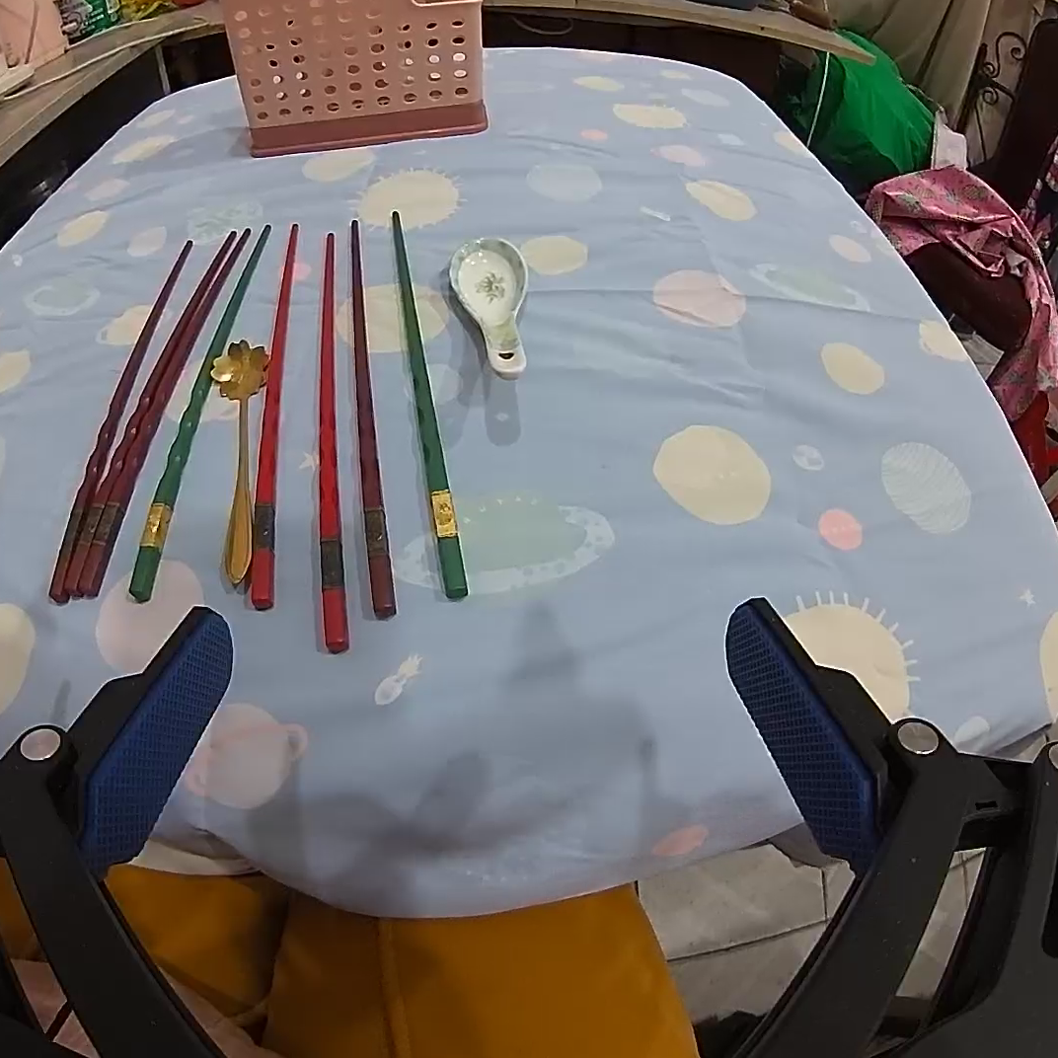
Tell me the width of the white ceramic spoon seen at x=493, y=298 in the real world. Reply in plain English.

Edge to edge, the white ceramic spoon seen at x=493, y=298 spans 3.1 centimetres.

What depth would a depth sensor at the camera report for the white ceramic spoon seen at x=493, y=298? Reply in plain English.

From where the picture was taken, the white ceramic spoon seen at x=493, y=298 is about 28.7 centimetres away.

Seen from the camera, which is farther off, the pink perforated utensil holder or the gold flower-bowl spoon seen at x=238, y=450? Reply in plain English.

Out of the pink perforated utensil holder and the gold flower-bowl spoon seen at x=238, y=450, the one further from the camera is the pink perforated utensil holder.

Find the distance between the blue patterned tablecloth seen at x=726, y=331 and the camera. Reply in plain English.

The distance from the camera to the blue patterned tablecloth comes out to 27.5 centimetres.

